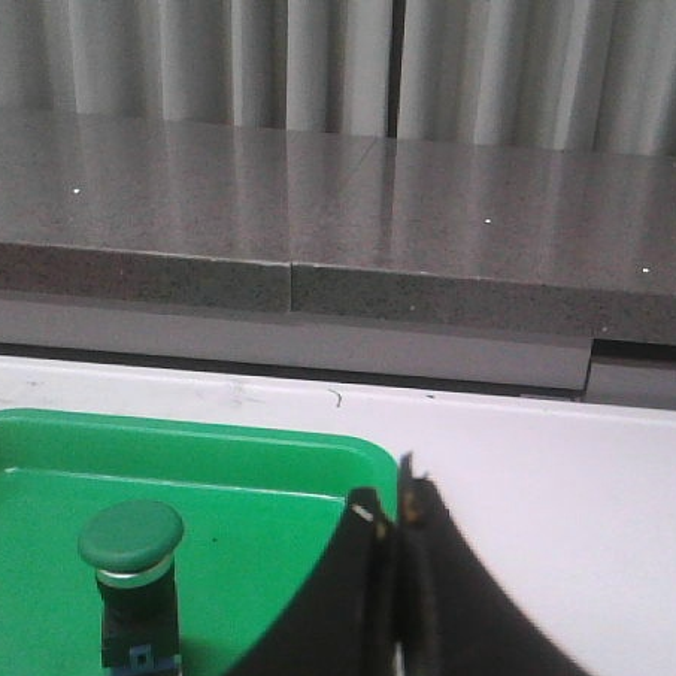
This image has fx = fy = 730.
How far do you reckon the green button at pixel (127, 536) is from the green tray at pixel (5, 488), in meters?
about 0.187 m

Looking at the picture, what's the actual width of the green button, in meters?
about 0.037 m

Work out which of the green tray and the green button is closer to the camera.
the green button

